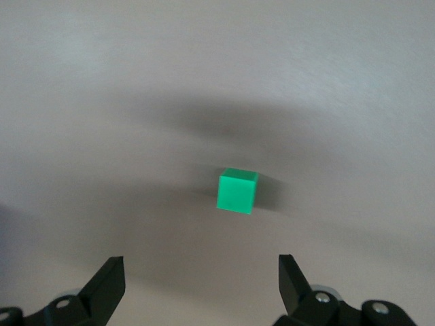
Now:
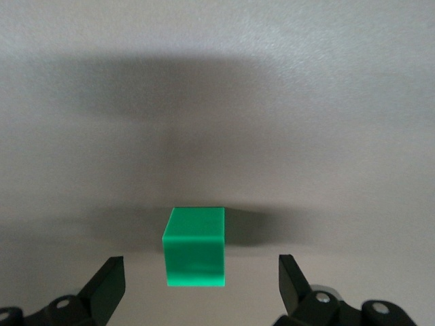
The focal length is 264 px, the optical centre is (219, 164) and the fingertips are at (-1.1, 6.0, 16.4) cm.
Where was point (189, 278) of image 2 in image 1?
[230, 204]
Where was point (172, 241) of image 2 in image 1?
[225, 178]
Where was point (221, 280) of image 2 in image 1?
[248, 209]
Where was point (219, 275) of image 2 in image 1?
[247, 206]
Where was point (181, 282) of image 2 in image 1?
[224, 206]
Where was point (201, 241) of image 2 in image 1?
[241, 183]
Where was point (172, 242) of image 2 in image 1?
[225, 179]
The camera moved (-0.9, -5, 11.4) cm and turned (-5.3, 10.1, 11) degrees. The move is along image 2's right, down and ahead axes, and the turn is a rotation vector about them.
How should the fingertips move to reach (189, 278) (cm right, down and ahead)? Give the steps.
Match in image 1: (230, 204)
Lens distortion: small
Without the rotation = (230, 204) rotated by (5.3, -10.1, -11) degrees = (189, 181)
Parallax in y = 181 - 278 = -97 px
Pixels from centre = 181 - 164 = 17 px
Depth = (focal length * move down - pixels from centre * move ahead) / parallax = (264 * (-5) - 17 * 11.4) / (-97) = (-1320 - 193.8) / (-97) = -1513.8 / (-97) = 15.6 cm
Right of the camera = (x - centre x) * depth / focal length = (189 - 219) * 15.6 / 264 = -1.8 cm
Down from the camera = (y - centre y) * depth / focal length = (278 - 164) * 15.6 / 264 = 6.7 cm
From the fingertips = (right, down, depth) - fingertips = (-1.8, 6.7, 15.6) - (-1.1, 6.0, 16.4) = (-0.7, 0.7, -0.8) cm
Between the fingers? yes
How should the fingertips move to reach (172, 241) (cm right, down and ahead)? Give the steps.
Match in image 1: (225, 178)
Lens distortion: small
Without the rotation = (225, 178) rotated by (5.3, -10.1, -11) degrees = (179, 157)
Parallax in y = 157 - 241 = -84 px
Pixels from centre = 157 - 164 = -7 px
Depth = (focal length * move down - pixels from centre * move ahead) / parallax = (264 * (-5) - (-7) * 11.4) / (-84) = (-1320 - (-79.8)) / (-84) = -1240.2 / (-84) = 14.8 cm
Right of the camera = (x - centre x) * depth / focal length = (172 - 219) * 14.8 / 264 = -2.6 cm
Down from the camera = (y - centre y) * depth / focal length = (241 - 164) * 14.8 / 264 = 4.3 cm
From the fingertips = (right, down, depth) - fingertips = (-2.6, 4.3, 14.8) - (-1.1, 6.0, 16.4) = (-1.5, -1.7, -1.6) cm
Between the fingers? no
